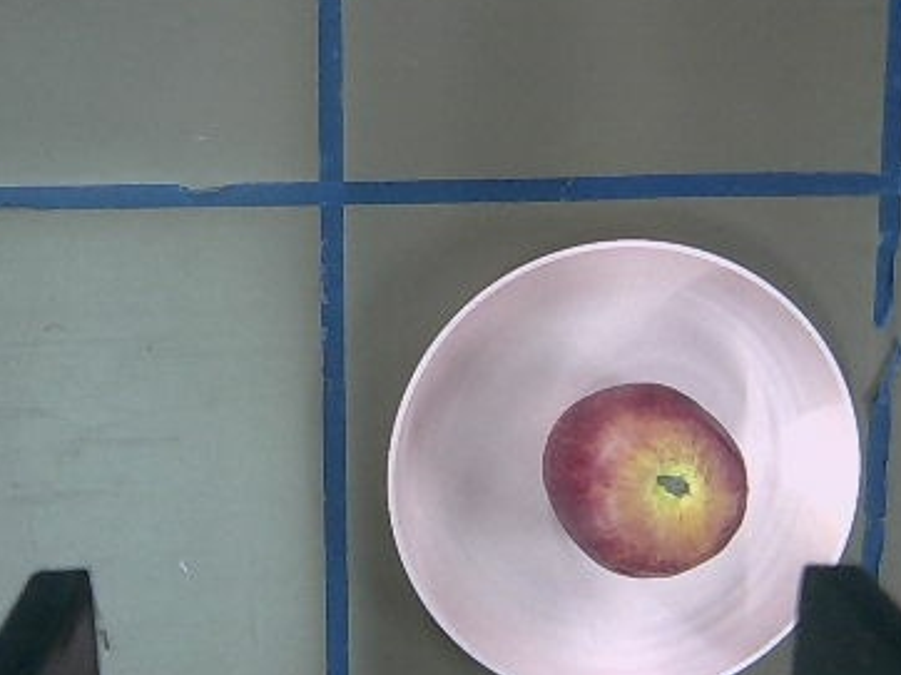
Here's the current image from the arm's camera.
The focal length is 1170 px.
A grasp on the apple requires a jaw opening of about 0.073 meters.
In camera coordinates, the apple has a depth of 0.433 meters.
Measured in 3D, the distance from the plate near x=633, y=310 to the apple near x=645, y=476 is 0.087 meters.
